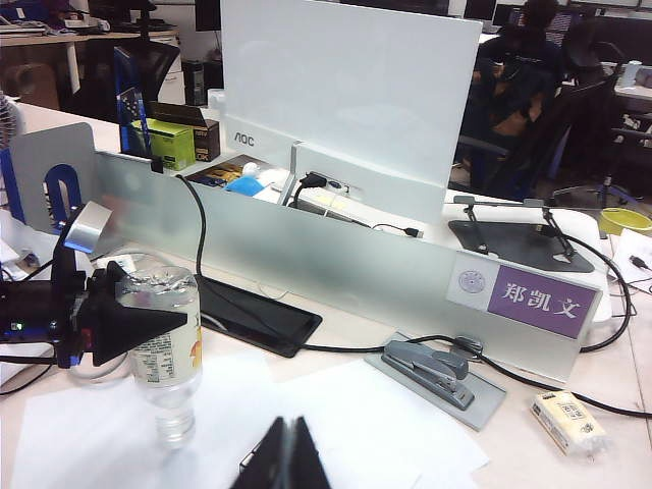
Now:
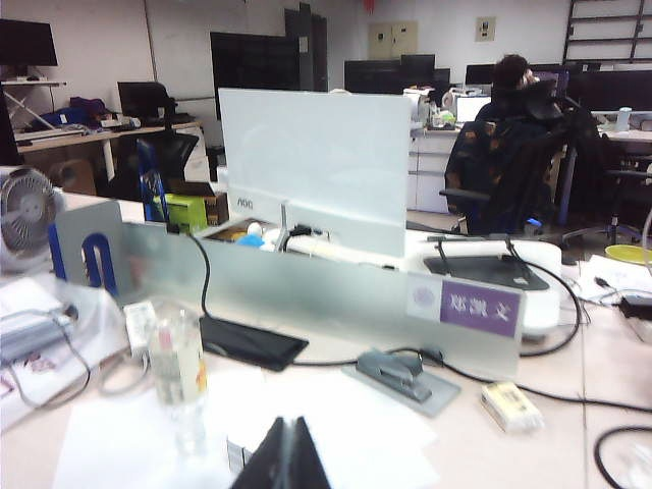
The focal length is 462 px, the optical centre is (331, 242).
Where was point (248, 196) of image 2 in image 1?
[248, 130]
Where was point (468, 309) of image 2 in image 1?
[526, 301]
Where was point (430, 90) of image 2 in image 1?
hidden
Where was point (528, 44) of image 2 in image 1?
out of view
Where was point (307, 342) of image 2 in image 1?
[320, 320]
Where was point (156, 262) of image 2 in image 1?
[136, 204]
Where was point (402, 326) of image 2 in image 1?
[438, 311]
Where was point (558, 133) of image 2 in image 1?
[599, 86]
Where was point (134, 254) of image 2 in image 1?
[109, 192]
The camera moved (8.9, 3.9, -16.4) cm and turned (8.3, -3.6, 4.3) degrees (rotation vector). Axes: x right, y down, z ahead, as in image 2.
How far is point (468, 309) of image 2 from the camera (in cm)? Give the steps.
Same point in image 1: (526, 301)
Lens distortion: small
With the camera's turn undone = (526, 301) rotated by (-8.3, 3.6, -4.3) degrees = (574, 357)
Parallax in x = 574 - 468 = 106 px
Pixels from centre = 574 - 331 = 243 px
Depth = (focal length · move right - pixels from centre · move ahead) / parallax = (462 · 8.9 - 243 · (-16.4)) / 106 = (4111.8 - (-3985.2)) / 106 = 8097 / 106 = 76.4 cm
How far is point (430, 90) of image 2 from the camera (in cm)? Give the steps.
Same point in image 1: hidden, so can't triangulate
Depth ≈ 434.7 cm
